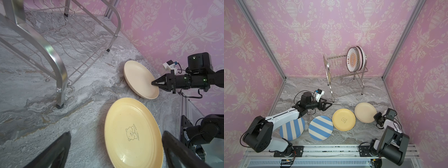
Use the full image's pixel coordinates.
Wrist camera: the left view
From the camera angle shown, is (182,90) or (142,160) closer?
(142,160)

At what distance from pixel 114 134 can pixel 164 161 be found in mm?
192

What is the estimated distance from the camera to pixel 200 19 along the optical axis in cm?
44.7

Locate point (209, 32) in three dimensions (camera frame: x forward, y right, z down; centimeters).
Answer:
(44.7, 49.4, -24.3)

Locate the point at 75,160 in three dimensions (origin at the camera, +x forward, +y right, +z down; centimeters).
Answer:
(19.6, -7.3, 14.4)

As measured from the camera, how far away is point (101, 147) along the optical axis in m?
0.229

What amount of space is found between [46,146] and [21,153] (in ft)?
0.110

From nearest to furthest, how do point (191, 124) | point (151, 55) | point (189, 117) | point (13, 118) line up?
point (13, 118) < point (191, 124) < point (189, 117) < point (151, 55)

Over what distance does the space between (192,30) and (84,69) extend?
0.589 m

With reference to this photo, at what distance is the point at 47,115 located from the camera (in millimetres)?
212

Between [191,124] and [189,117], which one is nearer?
[191,124]

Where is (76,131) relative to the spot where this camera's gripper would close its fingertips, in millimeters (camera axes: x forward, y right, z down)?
(127, -85, 53)

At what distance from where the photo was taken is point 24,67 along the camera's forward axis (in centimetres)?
24.0

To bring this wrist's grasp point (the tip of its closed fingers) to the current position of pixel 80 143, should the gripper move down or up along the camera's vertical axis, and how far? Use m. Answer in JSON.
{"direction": "down", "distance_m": 0.074}

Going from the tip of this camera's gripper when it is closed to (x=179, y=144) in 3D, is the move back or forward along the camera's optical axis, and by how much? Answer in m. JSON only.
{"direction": "back", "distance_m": 0.023}

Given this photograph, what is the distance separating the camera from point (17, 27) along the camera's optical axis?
11.3cm

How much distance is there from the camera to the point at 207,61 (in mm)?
324

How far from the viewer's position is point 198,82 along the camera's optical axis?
34.4cm

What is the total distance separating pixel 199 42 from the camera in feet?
1.584

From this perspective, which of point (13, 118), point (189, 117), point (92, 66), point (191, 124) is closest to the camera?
point (13, 118)

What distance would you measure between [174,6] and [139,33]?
217 mm

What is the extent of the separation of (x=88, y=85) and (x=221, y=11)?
659 mm

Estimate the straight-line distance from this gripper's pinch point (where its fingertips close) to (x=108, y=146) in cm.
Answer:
15.2

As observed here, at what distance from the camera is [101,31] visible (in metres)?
0.510

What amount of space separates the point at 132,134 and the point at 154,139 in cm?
8.2

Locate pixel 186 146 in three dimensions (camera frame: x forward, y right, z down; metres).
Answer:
(0.363, 0.297, 0.230)

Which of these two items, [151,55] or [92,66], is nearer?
[92,66]
